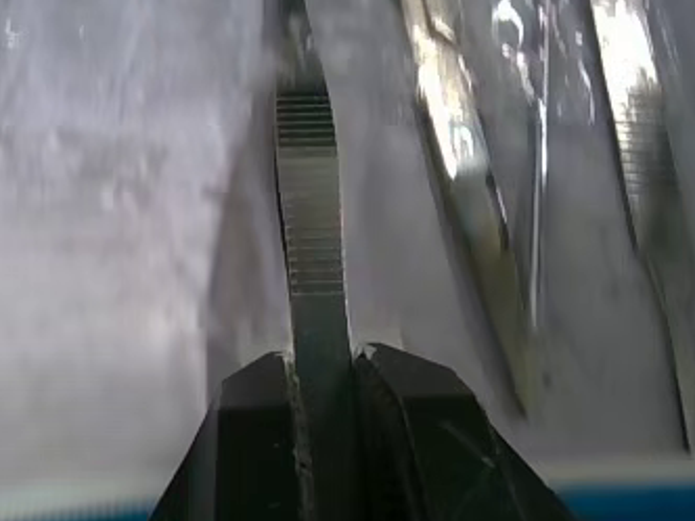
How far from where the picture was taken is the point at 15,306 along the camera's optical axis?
0.385 ft

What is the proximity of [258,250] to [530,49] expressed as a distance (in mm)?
64

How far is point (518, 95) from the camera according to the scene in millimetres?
149

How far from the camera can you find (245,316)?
0.406 ft

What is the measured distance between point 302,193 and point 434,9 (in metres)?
0.051

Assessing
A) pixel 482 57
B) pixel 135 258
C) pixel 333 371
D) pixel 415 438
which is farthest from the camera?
pixel 482 57

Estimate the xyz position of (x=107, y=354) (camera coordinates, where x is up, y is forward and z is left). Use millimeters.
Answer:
(-14, 117, 35)

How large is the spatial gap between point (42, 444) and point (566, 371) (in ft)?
0.255

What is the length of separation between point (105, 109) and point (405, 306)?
0.058 metres

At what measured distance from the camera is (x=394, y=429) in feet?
0.262

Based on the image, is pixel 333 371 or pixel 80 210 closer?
pixel 333 371

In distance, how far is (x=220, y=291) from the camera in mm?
125

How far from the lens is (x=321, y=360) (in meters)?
0.102

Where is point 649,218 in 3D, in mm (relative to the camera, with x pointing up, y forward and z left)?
(7, 143, -49)

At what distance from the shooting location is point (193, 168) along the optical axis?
13.2 cm

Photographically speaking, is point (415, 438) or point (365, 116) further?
point (365, 116)

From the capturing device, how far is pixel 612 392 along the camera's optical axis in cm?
12.9

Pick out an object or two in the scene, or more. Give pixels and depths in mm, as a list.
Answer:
- slim serrated forceps (300, 187): 125 mm
